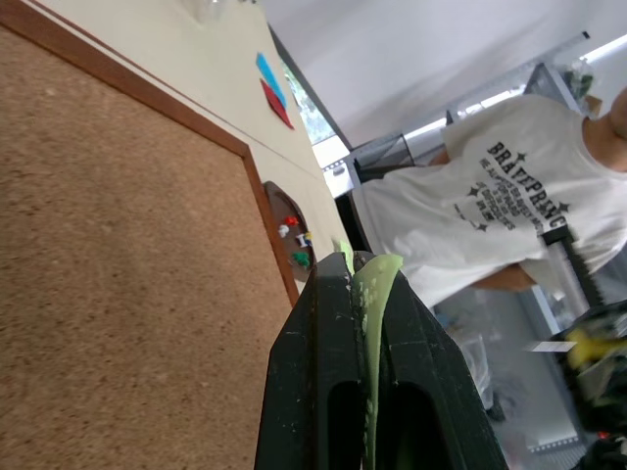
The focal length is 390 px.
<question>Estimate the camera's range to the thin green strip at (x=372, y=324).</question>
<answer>Roughly 6.7 cm.</answer>
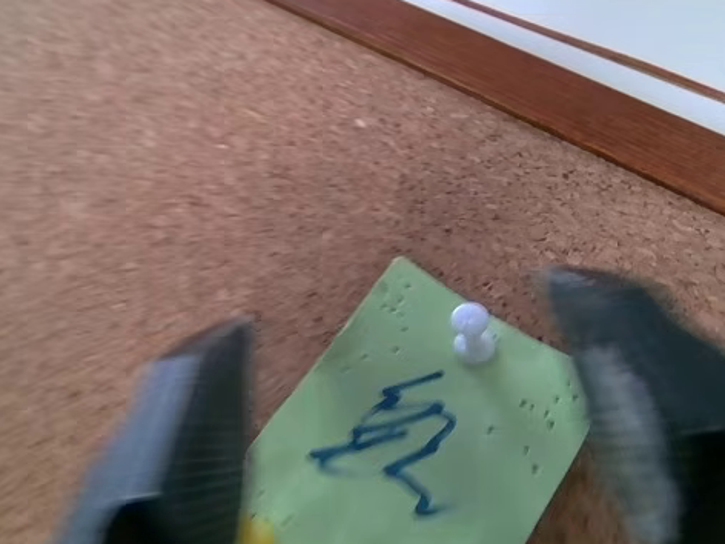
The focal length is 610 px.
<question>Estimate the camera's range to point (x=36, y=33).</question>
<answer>Roughly 18.3 cm.</answer>
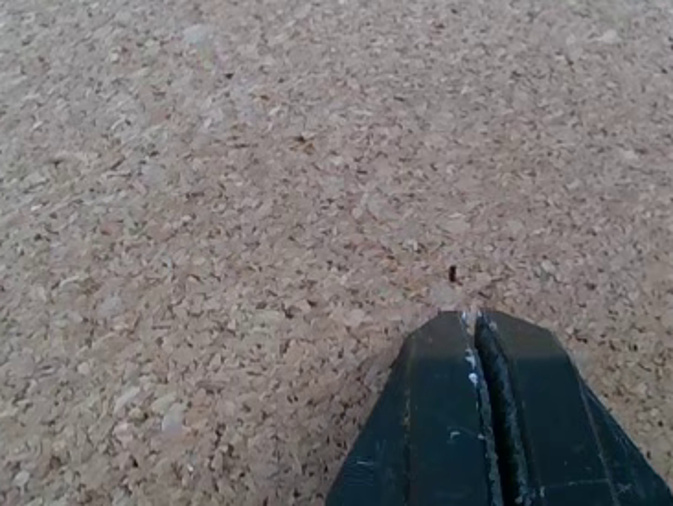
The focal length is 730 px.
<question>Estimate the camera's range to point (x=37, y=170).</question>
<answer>Roughly 12.6 cm.</answer>
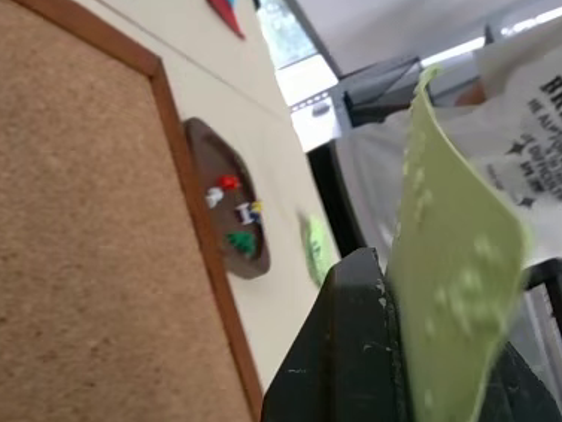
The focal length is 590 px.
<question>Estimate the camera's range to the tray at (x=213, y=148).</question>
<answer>Roughly 37.3 cm.</answer>
